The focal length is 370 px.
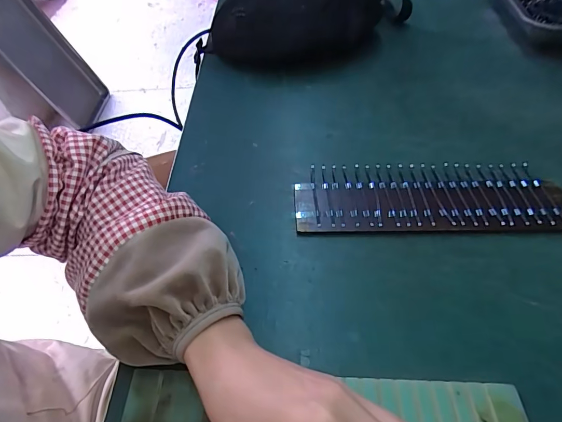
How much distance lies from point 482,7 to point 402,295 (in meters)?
0.573

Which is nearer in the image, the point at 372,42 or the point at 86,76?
the point at 372,42

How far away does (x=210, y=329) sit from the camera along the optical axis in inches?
9.24

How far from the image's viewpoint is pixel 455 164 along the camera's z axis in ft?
1.336

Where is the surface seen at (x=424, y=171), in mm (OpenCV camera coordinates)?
(152, -42, 403)

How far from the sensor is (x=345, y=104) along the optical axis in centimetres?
47.9

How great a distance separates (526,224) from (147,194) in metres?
0.343

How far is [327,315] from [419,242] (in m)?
0.114

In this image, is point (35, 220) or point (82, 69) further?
point (82, 69)

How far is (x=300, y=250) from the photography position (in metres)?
0.340

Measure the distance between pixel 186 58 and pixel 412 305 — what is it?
2.003 m

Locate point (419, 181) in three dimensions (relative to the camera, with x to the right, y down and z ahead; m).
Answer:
(0.142, -0.030, 0.392)

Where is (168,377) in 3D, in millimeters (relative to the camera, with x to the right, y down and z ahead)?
(-83, 123, 263)

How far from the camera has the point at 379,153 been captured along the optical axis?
0.416 m

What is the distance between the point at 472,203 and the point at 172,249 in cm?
29.1

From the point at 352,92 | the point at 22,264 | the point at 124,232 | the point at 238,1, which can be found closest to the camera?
the point at 124,232

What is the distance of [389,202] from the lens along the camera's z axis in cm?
37.3

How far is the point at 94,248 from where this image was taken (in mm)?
253

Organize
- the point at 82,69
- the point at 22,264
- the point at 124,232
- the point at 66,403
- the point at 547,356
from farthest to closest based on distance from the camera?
the point at 82,69 > the point at 22,264 > the point at 66,403 > the point at 547,356 > the point at 124,232

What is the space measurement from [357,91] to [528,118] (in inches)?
8.18

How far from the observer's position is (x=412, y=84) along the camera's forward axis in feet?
1.753

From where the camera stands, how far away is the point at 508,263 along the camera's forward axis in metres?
0.332

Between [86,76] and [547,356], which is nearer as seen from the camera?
[547,356]
